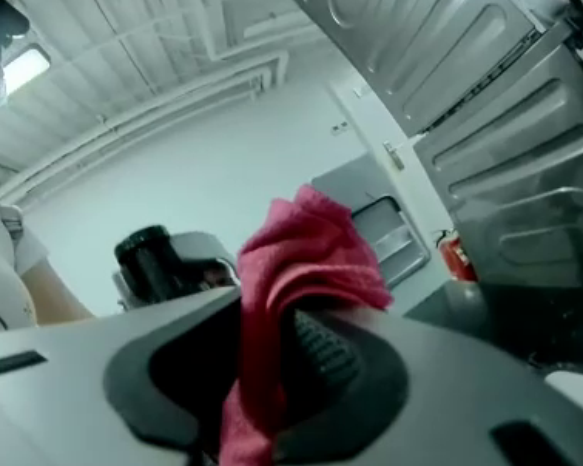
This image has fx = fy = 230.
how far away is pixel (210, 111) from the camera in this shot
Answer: 201.0 centimetres
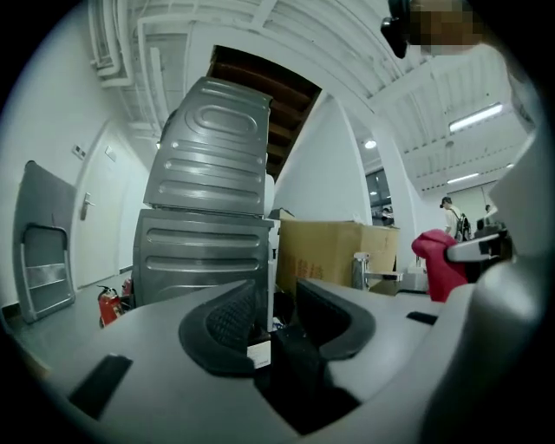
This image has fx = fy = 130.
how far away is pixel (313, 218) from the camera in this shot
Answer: 139.4 centimetres
